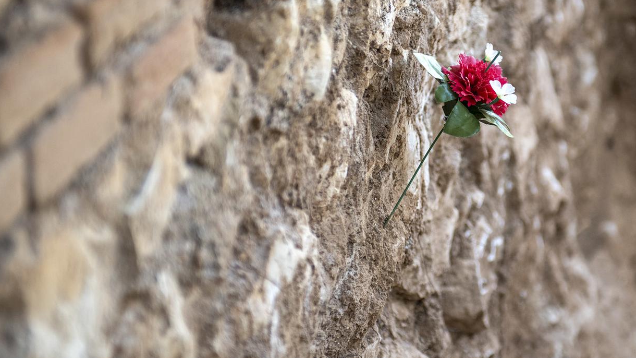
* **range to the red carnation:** 1.40 m
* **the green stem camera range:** 1.40 m
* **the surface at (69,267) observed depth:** 0.95 m
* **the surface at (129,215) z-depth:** 1.00 m
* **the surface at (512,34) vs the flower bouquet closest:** the flower bouquet
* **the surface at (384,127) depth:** 1.41 m
